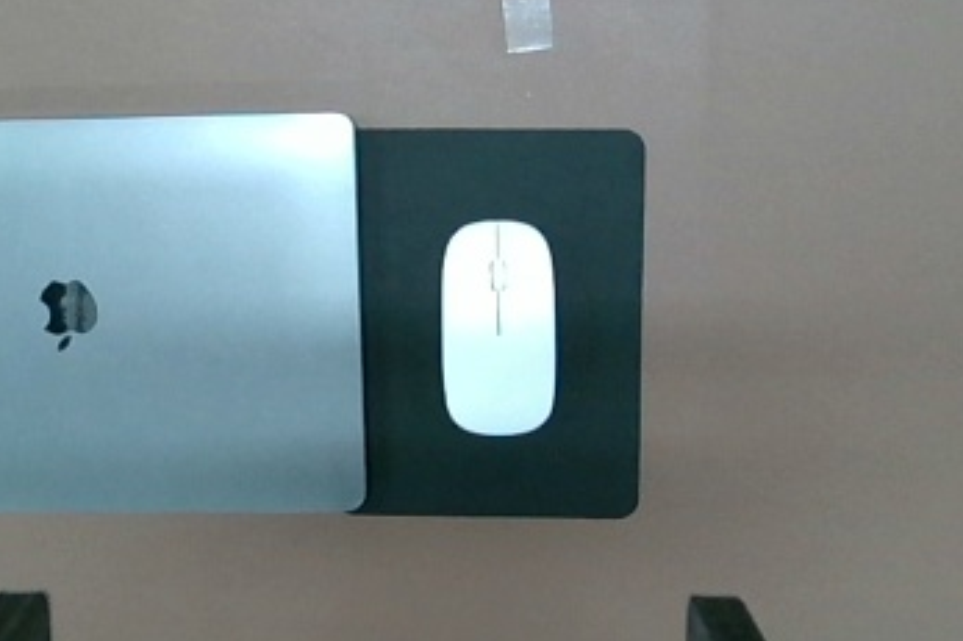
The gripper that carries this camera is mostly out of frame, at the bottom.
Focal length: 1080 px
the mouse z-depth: 0.566m
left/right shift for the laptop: 0.183m left
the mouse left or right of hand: right
